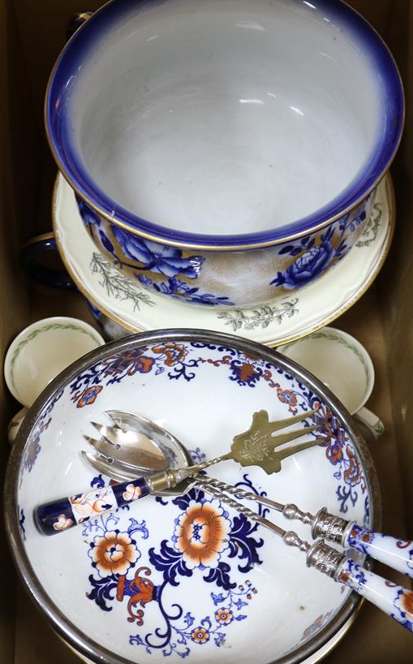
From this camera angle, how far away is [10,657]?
43cm

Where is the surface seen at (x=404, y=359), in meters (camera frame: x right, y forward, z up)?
(0.13, 0.51, -0.02)

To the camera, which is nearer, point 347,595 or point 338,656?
point 347,595

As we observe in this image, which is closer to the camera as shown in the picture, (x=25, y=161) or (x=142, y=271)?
(x=142, y=271)

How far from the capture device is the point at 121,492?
0.41 m

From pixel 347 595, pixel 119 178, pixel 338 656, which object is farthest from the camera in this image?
pixel 119 178

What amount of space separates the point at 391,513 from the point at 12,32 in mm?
431

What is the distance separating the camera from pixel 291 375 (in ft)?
1.49

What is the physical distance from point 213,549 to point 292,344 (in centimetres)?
16

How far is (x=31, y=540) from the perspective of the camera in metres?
0.40

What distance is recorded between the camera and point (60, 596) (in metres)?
0.40

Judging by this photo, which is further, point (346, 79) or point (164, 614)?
point (346, 79)

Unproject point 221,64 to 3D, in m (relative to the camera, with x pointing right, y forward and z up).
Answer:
(0.01, 0.56, 0.20)

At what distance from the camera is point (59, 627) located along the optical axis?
0.37 meters

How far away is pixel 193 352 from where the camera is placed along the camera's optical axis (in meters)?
0.47

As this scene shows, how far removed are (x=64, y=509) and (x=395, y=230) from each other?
31 cm

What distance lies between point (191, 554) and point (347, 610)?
0.34ft

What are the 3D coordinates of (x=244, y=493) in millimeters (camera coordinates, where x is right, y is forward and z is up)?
(21, 412, -89)

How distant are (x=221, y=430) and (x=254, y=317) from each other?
0.07 meters

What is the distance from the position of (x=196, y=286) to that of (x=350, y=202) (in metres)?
0.10

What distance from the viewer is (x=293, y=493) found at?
45 centimetres

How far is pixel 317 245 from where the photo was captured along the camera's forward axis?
16.4 inches

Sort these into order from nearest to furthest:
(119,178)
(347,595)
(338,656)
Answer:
1. (347,595)
2. (338,656)
3. (119,178)
